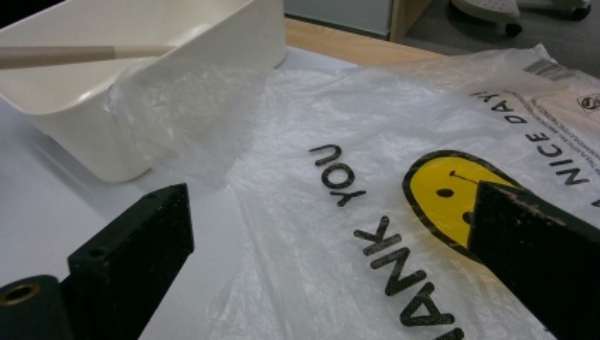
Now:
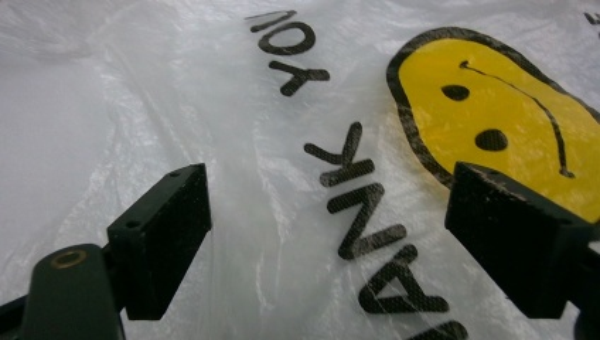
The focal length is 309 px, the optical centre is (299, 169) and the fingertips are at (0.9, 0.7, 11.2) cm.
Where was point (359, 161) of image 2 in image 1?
[389, 236]
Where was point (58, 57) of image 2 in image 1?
[213, 187]
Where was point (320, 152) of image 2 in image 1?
[364, 234]
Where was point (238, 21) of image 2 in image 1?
[305, 154]
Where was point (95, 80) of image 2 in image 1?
[232, 201]
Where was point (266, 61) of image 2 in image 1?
[328, 191]
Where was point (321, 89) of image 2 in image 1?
[361, 199]
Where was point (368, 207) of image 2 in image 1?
[400, 261]
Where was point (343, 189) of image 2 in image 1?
[381, 254]
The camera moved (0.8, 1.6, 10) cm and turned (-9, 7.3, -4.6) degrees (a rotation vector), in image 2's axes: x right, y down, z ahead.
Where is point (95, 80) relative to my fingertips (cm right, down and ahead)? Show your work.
Same point in image 1: (232, 201)
Lens distortion: small
Without the rotation = (232, 201) rotated by (9, -7.3, 4.6) degrees = (189, 145)
Shift in x = 189 − 95 = 94 px
Pixels from centre = 189 − 299 = -110 px
Depth = (focal length × move right − pixels from centre × move ahead) / shift = (309 × 0.8 − (-110) × 10) / 94 = (247.2 − (-1100)) / 94 = 1347.2 / 94 = 14.3 cm
Right of the camera = (x − centre x) × depth / focal length = (95 − 299) × 14.3 / 309 = -9.4 cm
Down from the camera = (y − centre y) × depth / focal length = (80 − 169) × 14.3 / 309 = -4.1 cm
Offset = (right, down, depth) − fingertips = (-9.4, -4.1, 14.3) − (0.9, 0.7, 11.2) = (-10.3, -4.8, 3.1) cm
If I closed now, would that point be between the fingertips? no
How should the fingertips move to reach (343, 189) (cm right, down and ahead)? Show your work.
Same point in image 1: (381, 254)
Lens distortion: small, but the parallax is too slight for a reliable depth
Depth by eye ≈ 12.3 cm
Right of the camera = (x − centre x) × depth / focal length = (343 − 299) × 12.3 / 309 = 1.8 cm
Down from the camera = (y − centre y) × depth / focal length = (189 − 169) × 12.3 / 309 = 0.8 cm
Offset = (right, down, depth) − fingertips = (1.8, 0.8, 12.3) − (0.9, 0.7, 11.2) = (0.9, 0.1, 1.1) cm
If I closed now, would that point be between the fingertips? maybe
